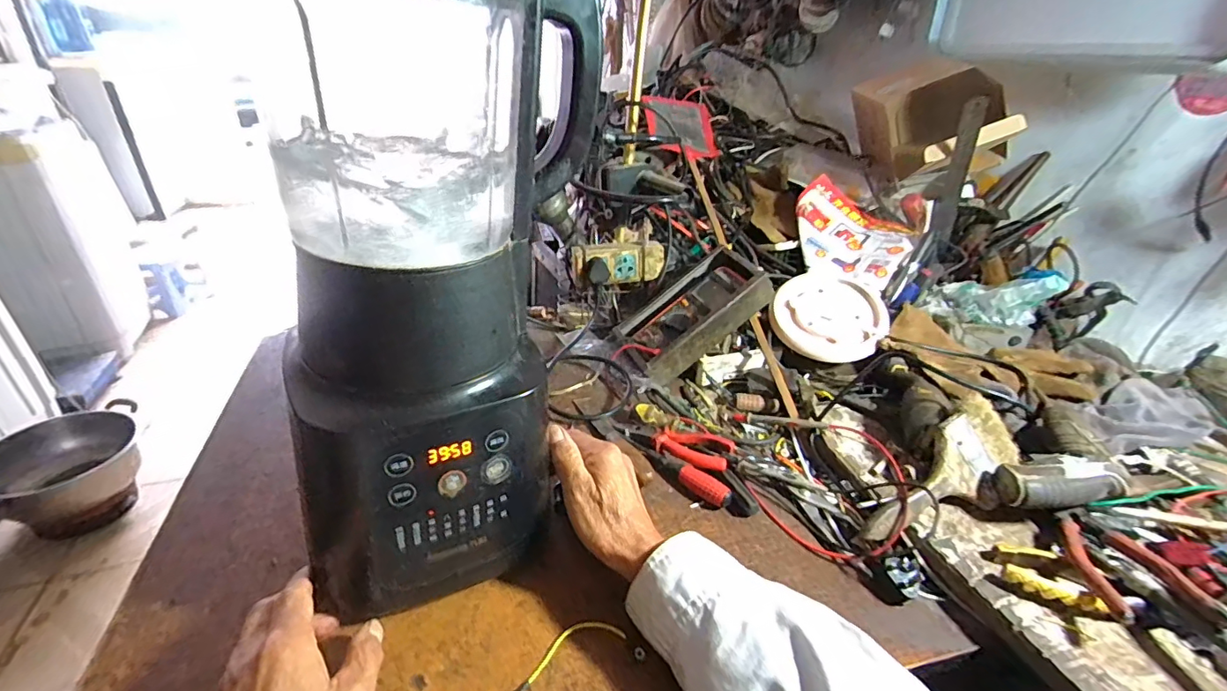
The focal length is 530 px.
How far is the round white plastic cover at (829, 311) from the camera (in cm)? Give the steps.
Edge pixels: (769, 318), (890, 318)
Physical size ≈ 17.5 cm
Size in the image = 890 − 769 = 121 px
Depth = focal length × physical size / size in the image = 530 × 17.5 / 121 = 76.7 cm
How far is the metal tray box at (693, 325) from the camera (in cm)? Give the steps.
Edge pixels: (633, 365), (759, 268)
Physical size ≈ 22.7 cm
Size in the image = √((759 − 633)² + (365 − 268)²) = 159 px
Depth = focal length × physical size / size in the image = 530 × 22.7 / 159 = 75.7 cm
